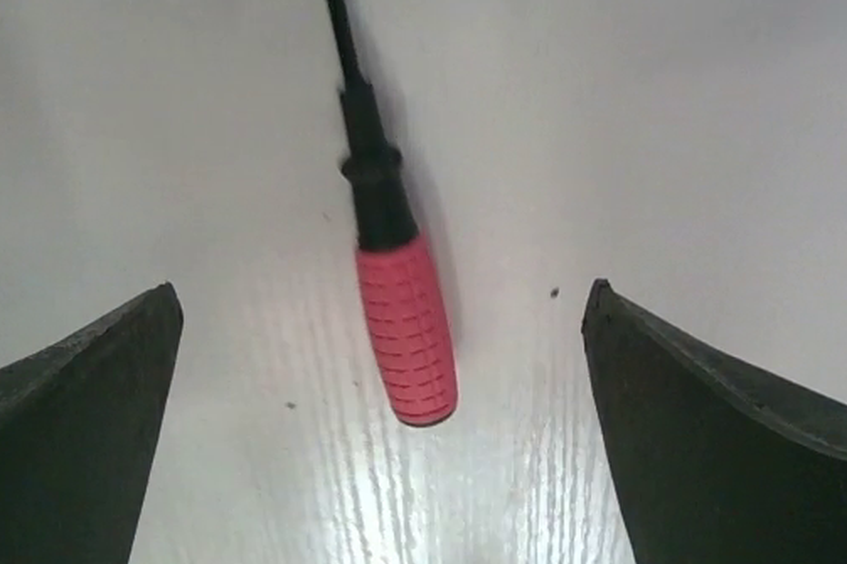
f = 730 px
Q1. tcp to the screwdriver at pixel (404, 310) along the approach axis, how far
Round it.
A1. The approach depth from the fingertips to the screwdriver at pixel (404, 310) is about 0.02 m.

